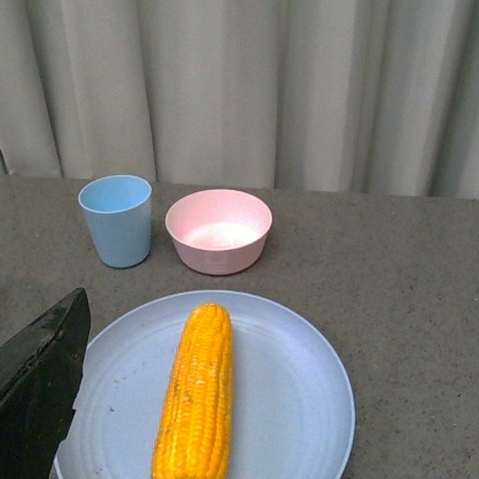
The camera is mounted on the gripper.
Lateral offset, tool tip to the corn, in inches? Number only. Count right as positive.
-1.5
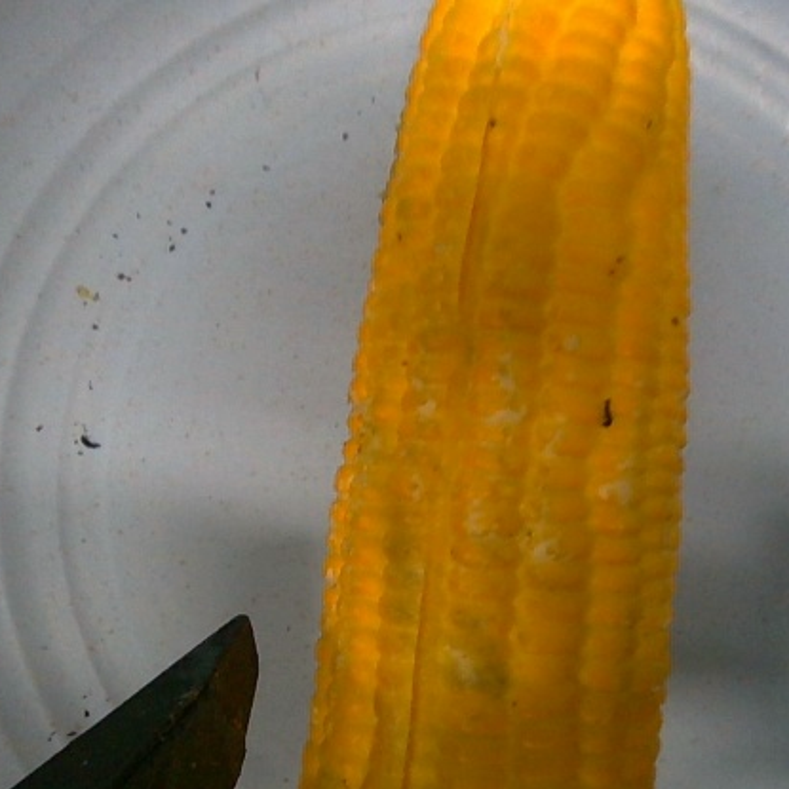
Lateral offset, tool tip to the yellow-orange corn cob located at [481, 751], in inches? Number only. Use signs: + is right.
-0.3
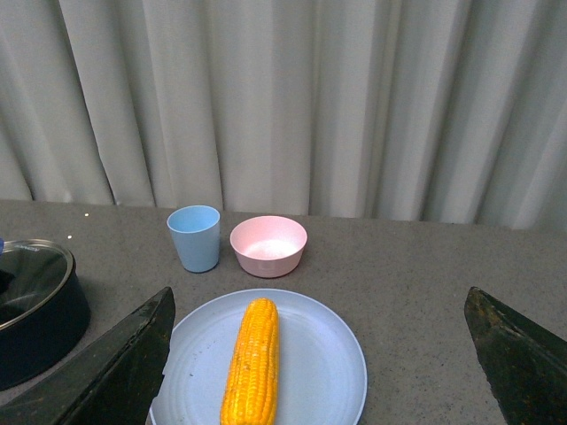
Lateral offset, tool tip to the yellow-orange corn cob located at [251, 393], in inches? Number only. Use signs: + is right.
-1.5
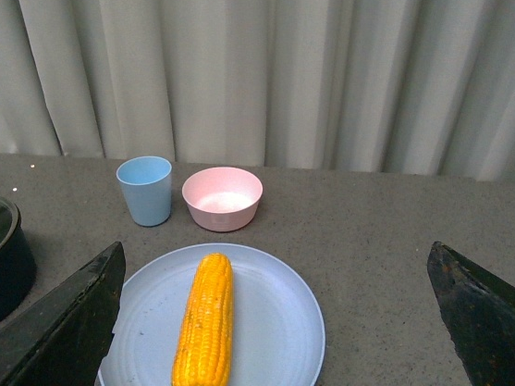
Lateral offset, tool tip to the yellow-orange corn cob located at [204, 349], in inches? Number only. Positive means right.
-1.5
